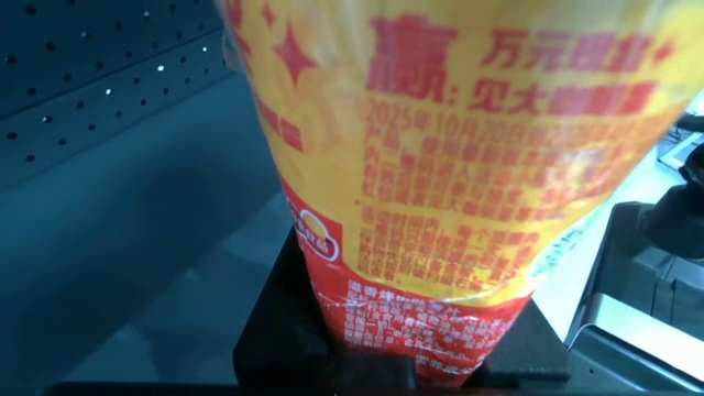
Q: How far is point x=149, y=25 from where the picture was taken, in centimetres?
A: Looks like 29.4 centimetres.
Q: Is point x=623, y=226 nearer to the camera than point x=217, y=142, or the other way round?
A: Point x=217, y=142, by the look of it.
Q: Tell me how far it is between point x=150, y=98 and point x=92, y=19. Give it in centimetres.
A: About 8.2 centimetres apart.
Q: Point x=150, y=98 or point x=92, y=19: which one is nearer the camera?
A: Should be point x=92, y=19.
